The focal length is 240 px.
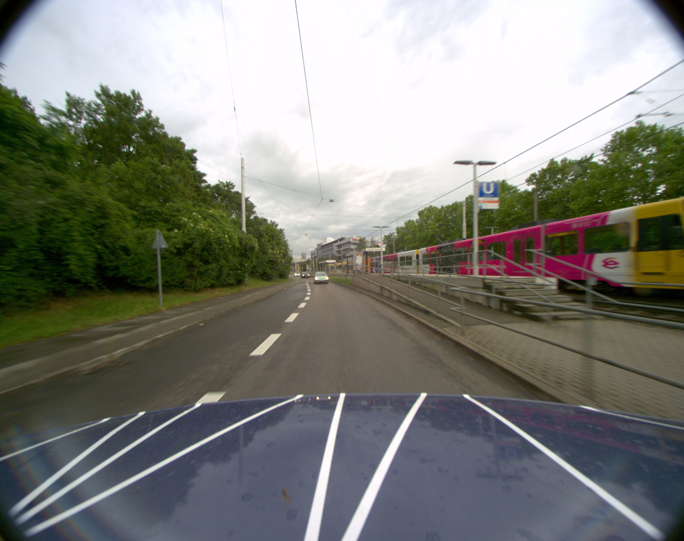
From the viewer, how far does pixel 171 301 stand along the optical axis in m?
11.3

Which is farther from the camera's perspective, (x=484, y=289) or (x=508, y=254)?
(x=508, y=254)

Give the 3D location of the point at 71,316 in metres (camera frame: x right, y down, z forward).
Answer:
(-8.26, 1.33, 7.30)

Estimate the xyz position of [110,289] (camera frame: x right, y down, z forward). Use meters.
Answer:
(-10.01, 0.72, 10.34)

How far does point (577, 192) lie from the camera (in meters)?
28.3

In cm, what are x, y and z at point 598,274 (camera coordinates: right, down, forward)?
(1051, 6, 988)

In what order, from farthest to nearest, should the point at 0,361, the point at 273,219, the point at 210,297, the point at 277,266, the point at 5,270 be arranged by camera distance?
the point at 273,219, the point at 277,266, the point at 210,297, the point at 5,270, the point at 0,361

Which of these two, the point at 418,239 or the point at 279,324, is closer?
the point at 279,324

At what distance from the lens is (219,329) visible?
7.43 metres

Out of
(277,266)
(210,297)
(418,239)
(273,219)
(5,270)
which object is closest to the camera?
(5,270)

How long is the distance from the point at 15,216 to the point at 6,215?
12cm

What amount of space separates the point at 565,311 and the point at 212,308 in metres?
12.5

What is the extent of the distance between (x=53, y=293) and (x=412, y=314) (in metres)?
11.8

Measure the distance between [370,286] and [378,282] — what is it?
606 millimetres

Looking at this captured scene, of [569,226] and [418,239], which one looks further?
[418,239]

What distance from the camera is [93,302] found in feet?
29.3

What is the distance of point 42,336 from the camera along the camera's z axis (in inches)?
229

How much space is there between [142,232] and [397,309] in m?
12.7

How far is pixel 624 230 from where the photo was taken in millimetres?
10866

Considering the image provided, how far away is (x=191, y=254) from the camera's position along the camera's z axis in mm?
13165

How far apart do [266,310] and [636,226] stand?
48.5 ft

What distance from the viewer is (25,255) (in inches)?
229

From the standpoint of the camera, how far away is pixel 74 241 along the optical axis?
22.0ft
